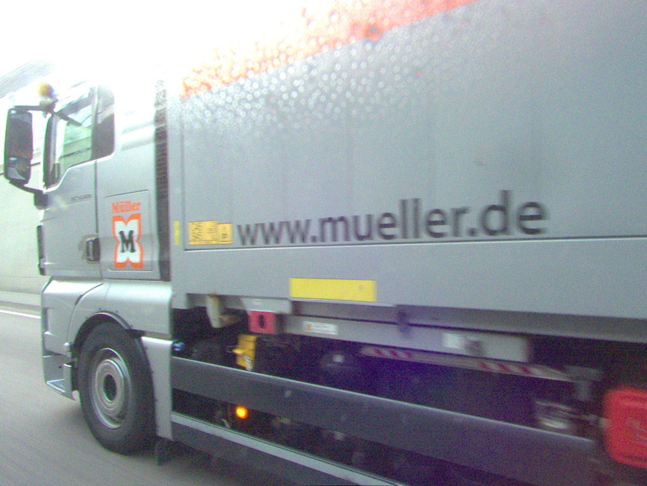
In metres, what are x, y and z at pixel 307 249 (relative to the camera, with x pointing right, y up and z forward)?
(-0.08, -0.03, 2.00)

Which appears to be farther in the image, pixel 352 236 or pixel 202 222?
pixel 202 222

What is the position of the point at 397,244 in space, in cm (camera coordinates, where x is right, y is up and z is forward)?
(30, 0, 157)

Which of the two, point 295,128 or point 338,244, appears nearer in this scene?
point 338,244

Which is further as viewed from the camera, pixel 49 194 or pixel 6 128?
pixel 49 194

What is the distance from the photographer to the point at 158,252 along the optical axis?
283cm

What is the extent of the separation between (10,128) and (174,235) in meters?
2.15

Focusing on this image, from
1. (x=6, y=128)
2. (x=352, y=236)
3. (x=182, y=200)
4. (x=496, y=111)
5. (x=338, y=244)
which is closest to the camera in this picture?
(x=496, y=111)

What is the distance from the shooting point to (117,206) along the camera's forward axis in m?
2.98

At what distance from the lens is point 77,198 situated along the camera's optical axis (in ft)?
11.2

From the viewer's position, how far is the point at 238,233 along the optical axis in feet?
7.44

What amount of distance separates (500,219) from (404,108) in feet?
1.78

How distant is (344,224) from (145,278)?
5.67 ft

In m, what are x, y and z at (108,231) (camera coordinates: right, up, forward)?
(-1.64, 0.08, 3.14)

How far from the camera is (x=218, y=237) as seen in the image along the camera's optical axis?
7.71ft

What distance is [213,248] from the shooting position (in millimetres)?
2357

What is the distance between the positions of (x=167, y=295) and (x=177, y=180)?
0.72 meters

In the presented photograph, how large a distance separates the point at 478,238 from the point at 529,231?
180 mm

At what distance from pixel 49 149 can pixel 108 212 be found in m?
1.22

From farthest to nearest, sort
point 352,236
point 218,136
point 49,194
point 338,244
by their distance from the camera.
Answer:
point 49,194 > point 218,136 > point 352,236 > point 338,244

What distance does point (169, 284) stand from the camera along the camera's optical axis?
258cm

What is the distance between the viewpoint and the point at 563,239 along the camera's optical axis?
4.02 feet

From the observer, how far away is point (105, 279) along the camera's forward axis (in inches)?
124
